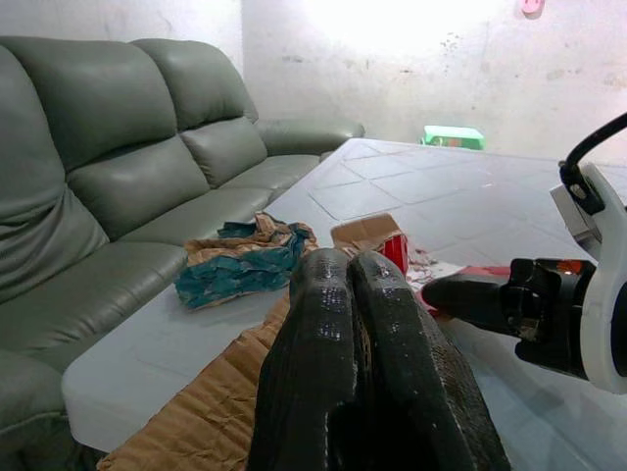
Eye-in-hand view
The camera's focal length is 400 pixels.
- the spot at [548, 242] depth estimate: 42.2 cm.
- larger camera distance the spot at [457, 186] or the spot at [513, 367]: The spot at [457, 186].
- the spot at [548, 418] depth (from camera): 21.6 cm.
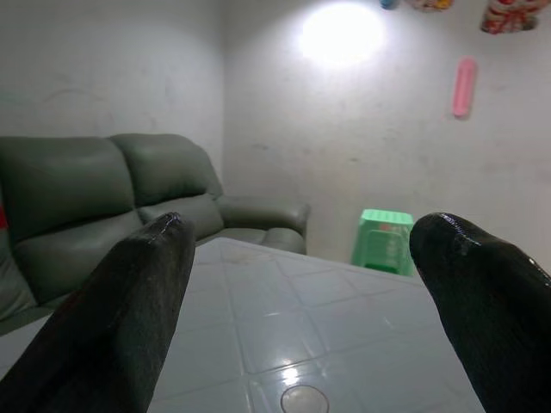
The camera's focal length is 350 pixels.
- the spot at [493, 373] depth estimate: 6.9 cm.
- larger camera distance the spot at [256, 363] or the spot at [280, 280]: The spot at [280, 280].
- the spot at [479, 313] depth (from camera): 7.2 cm.
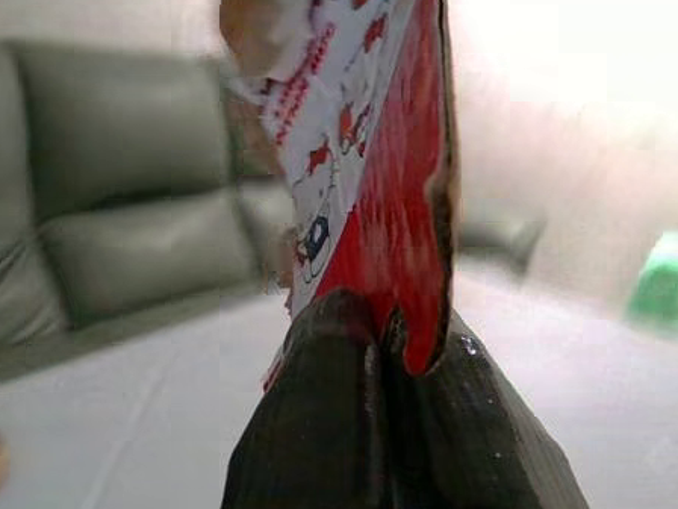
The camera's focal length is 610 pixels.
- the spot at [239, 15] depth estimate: 18.4 cm.
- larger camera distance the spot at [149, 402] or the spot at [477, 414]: The spot at [149, 402].
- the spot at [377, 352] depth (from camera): 7.8 cm.
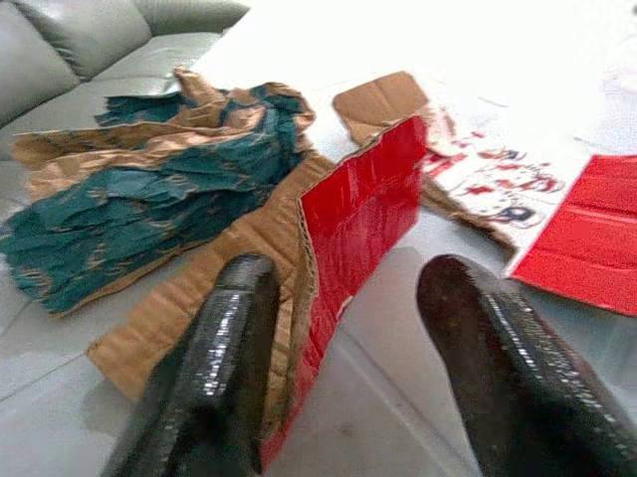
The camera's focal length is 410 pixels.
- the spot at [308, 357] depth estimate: 9.8 cm.
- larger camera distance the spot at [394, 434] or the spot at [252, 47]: The spot at [252, 47].
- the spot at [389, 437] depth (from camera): 10.1 cm.
